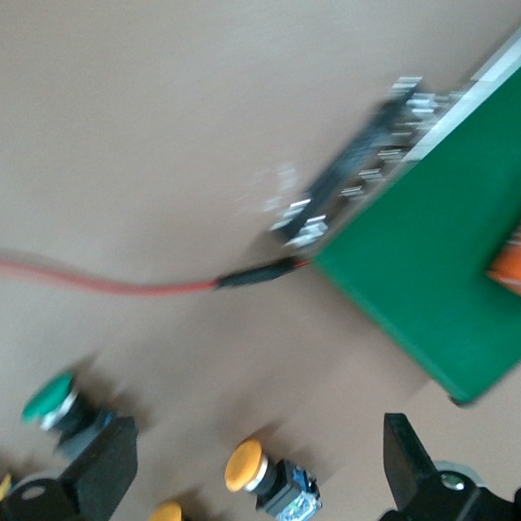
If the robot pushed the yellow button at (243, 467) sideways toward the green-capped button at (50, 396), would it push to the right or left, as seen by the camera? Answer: left
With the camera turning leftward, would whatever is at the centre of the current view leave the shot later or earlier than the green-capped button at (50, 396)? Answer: earlier
